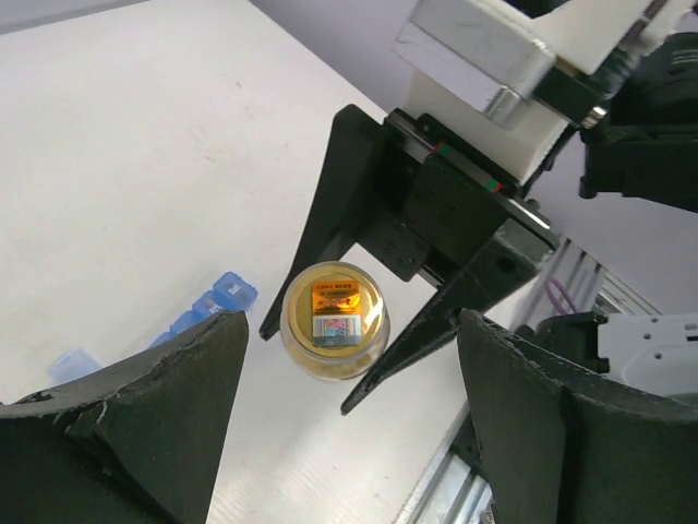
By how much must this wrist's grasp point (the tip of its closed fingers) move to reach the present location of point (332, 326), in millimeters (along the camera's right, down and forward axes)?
(-7, 5, 13)

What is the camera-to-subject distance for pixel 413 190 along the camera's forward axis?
7.40 inches

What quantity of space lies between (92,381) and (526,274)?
5.42 inches

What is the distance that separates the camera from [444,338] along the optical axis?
18.9cm

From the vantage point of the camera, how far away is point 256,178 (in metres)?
0.529

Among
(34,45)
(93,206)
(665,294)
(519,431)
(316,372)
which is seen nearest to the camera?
(519,431)

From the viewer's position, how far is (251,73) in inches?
24.47

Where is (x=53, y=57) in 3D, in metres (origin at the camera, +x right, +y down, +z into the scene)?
(-0.365, -0.258, 0.523)

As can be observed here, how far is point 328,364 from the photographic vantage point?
16.2 cm

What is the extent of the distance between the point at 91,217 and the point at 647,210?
2.241ft

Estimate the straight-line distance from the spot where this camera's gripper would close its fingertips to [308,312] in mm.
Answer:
22

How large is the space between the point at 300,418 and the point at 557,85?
362 mm

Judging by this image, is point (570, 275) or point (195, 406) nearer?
point (195, 406)

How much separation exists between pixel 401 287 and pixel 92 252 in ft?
1.096

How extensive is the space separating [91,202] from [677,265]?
74.6cm

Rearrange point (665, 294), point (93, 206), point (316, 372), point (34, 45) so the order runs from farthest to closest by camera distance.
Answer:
point (665, 294) > point (34, 45) > point (93, 206) > point (316, 372)

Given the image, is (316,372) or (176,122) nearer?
(316,372)

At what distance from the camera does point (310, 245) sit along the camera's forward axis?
20.2cm

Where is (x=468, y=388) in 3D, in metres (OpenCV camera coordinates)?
(0.037, 0.038, 0.132)

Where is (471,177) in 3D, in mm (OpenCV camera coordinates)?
(47, -34, 163)

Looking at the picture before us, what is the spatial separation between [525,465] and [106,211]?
471mm

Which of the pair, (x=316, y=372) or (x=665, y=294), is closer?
(x=316, y=372)

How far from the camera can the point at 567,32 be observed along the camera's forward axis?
0.109m

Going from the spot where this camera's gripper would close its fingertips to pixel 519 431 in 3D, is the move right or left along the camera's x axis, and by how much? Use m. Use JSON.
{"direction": "right", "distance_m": 0.037}

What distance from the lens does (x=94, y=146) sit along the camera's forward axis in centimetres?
47.8

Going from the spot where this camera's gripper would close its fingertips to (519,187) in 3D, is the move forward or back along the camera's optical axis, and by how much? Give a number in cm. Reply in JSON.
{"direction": "forward", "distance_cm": 1.9}

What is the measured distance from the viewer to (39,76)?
0.501 m
